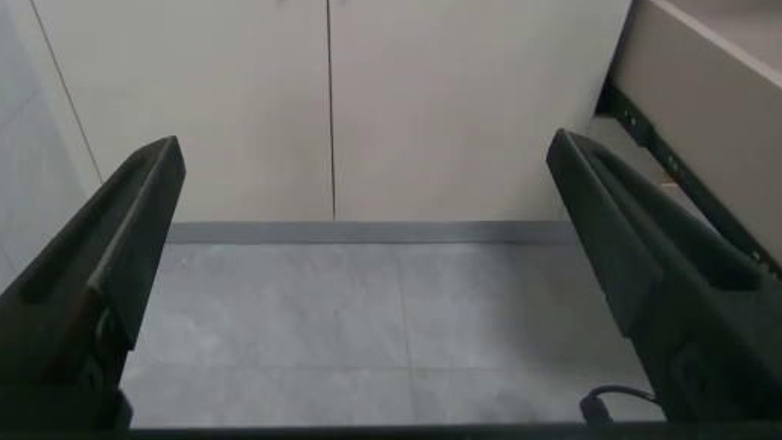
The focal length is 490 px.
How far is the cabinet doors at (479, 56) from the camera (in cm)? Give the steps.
Actual size ≈ 39.9 cm
Edges: (332, 56), (610, 56)
Size in pixels = 610 - 332 = 278 px
Distance = focal length · actual size / size in pixels = 490 · 39.9 / 278 = 70.3 cm
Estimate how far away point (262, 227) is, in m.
1.00
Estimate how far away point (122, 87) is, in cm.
74.5
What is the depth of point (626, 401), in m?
0.76
